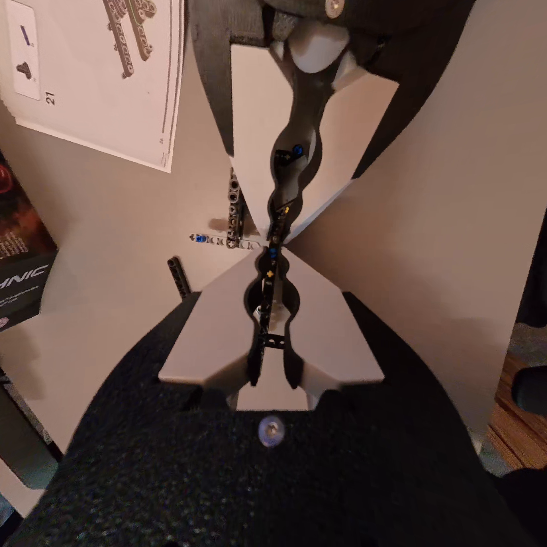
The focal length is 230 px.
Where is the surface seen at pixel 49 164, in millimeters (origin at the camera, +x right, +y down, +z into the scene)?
(-189, -92, 194)

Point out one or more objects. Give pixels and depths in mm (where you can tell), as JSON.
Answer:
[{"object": "blue pin", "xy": [273, 252]}, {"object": "black lego beam", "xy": [267, 298]}, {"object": "table", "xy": [414, 207], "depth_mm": 188}, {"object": "open instruction booklet", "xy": [97, 77], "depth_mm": 168}]

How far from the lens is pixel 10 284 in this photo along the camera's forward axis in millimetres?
196

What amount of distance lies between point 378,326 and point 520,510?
0.947 ft

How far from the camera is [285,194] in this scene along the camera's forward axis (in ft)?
0.614

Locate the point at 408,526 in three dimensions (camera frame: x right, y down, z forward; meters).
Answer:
(0.023, 0.042, 0.038)

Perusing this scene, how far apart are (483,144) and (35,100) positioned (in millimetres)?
340

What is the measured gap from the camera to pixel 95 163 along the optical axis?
0.628ft

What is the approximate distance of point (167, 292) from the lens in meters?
0.233

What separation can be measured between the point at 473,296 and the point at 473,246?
0.049m

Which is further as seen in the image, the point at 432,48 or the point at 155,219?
the point at 155,219

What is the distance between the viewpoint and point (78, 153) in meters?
0.189

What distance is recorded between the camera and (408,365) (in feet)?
0.223

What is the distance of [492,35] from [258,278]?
0.217 m

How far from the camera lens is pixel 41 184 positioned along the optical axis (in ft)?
0.658

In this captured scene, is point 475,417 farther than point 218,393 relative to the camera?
Yes

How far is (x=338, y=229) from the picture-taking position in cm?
19.8

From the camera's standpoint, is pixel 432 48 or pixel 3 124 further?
pixel 3 124
